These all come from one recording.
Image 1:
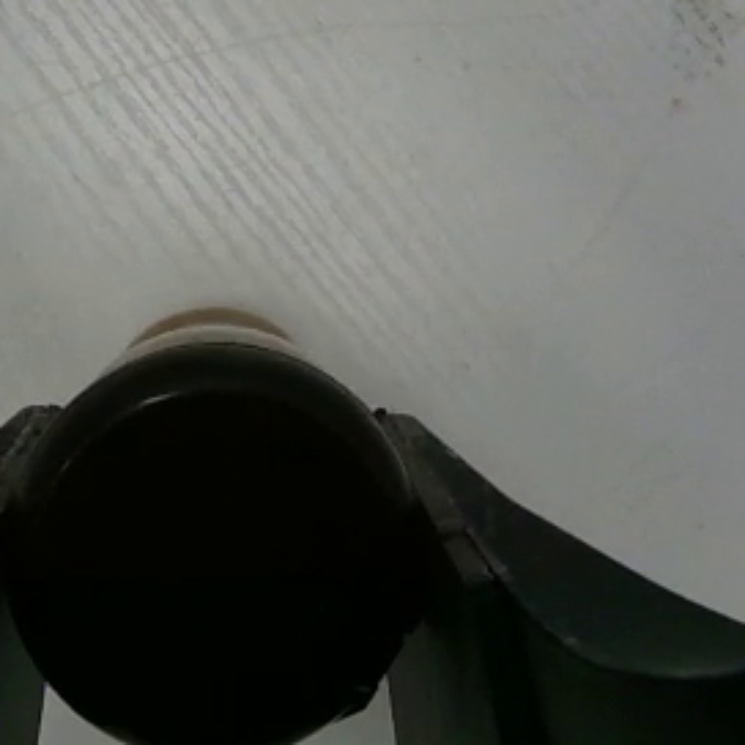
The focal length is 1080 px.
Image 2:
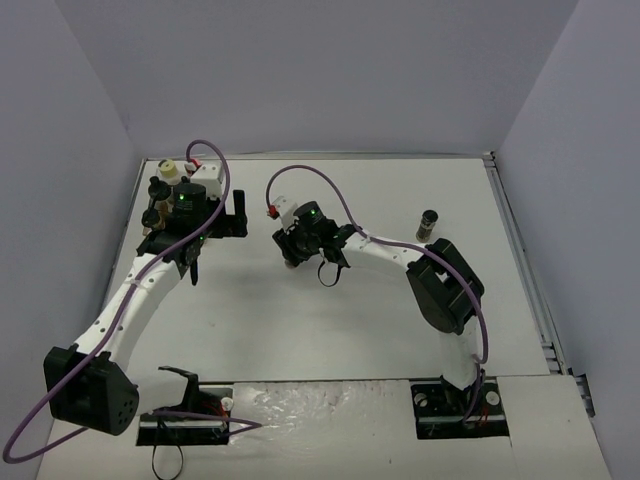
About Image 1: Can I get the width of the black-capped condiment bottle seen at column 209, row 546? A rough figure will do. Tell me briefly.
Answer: Somewhere near 4 cm.
